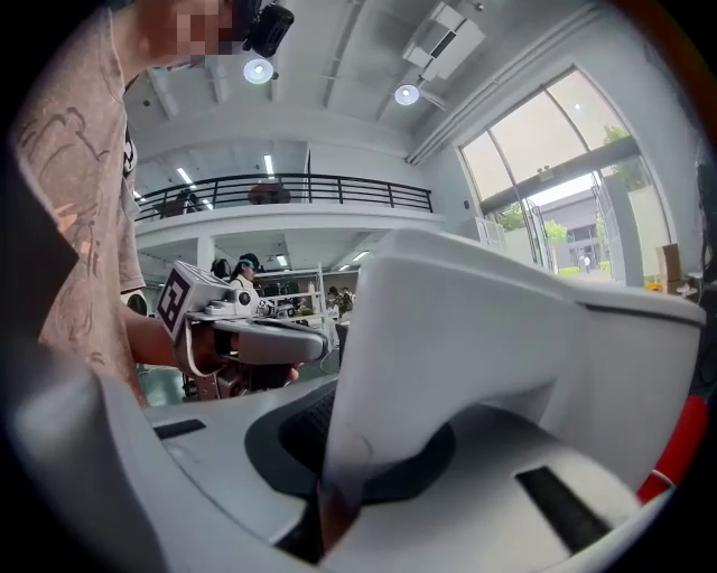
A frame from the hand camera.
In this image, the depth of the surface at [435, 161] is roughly 313 cm.
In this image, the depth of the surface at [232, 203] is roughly 234 cm.
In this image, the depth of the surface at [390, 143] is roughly 319 cm.
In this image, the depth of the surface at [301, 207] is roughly 243 cm.
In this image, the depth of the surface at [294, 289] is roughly 254 cm.
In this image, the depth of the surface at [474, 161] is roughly 261 cm.
